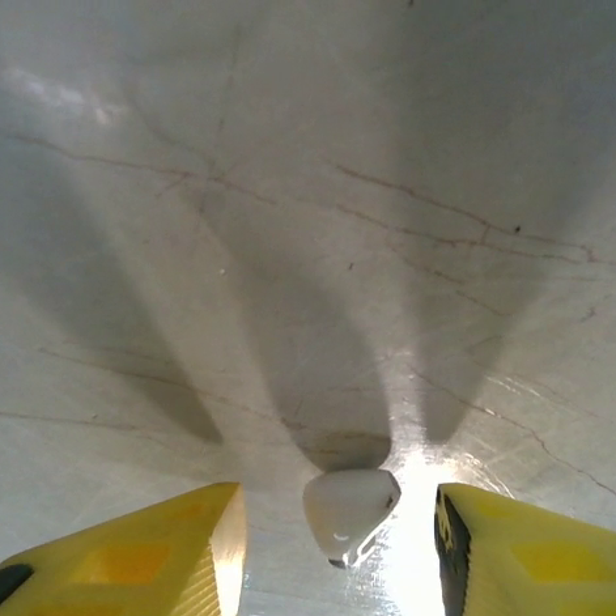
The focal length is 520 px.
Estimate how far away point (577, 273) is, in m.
0.060
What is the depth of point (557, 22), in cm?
4.1
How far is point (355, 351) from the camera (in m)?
0.069
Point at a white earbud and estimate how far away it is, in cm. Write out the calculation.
Location: (348, 508)
Endpoints: (312, 532), (400, 488)
Span in pixels = sqrt((400 - 312)^2 + (532 - 488)^2) = 98 px
Real span: about 1.7 cm
Depth = focal length * real span / span in pixels = 520 * 1.7 / 98 = 9.0 cm
